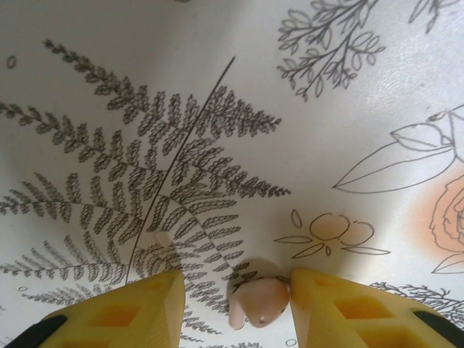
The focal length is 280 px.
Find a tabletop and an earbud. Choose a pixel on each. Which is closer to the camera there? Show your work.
Tabletop: at (326, 109), depth ≈ 5.8 cm
Earbud: at (259, 301), depth ≈ 8.7 cm
Compare the depths: 5.8 < 8.7
Answer: tabletop
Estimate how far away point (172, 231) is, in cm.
8.5
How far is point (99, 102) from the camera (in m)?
0.06
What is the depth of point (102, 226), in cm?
8.6
